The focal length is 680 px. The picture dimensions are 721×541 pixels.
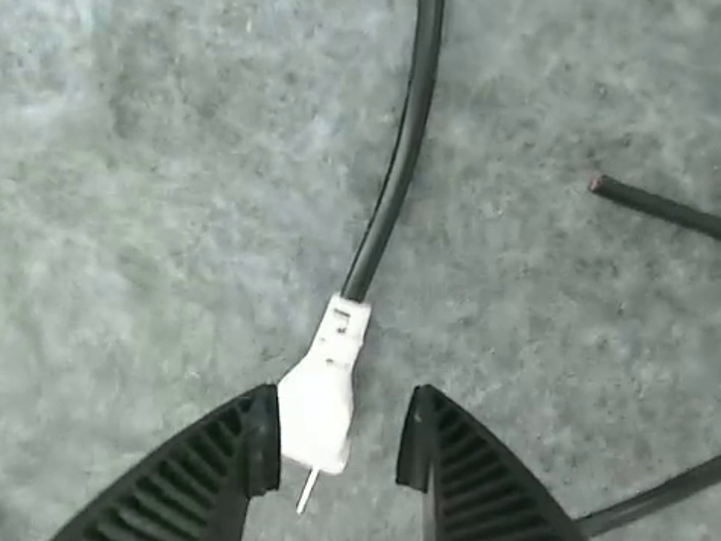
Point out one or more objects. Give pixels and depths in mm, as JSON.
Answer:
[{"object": "small white two-prong plug", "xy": [322, 398], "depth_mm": 155}]

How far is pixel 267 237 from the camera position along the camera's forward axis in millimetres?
155

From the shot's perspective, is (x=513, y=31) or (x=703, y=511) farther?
(x=703, y=511)

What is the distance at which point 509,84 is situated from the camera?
0.484ft

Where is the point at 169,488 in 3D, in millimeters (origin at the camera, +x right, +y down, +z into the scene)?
(-28, 31, 97)

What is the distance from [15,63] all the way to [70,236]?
0.037 metres

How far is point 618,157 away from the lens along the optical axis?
15.2 cm

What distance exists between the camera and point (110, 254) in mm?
155

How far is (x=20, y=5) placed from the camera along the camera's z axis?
141 millimetres

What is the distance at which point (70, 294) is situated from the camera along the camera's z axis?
0.157 m

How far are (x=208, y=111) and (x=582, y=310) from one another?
0.096 meters

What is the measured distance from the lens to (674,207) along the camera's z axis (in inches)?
5.99

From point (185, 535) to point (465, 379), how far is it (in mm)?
90

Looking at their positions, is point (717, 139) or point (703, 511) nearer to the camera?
point (717, 139)

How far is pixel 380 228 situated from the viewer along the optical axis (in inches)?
6.05

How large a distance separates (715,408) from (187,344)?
0.129m

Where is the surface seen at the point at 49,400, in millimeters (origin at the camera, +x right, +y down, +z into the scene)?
(-76, 32, 164)
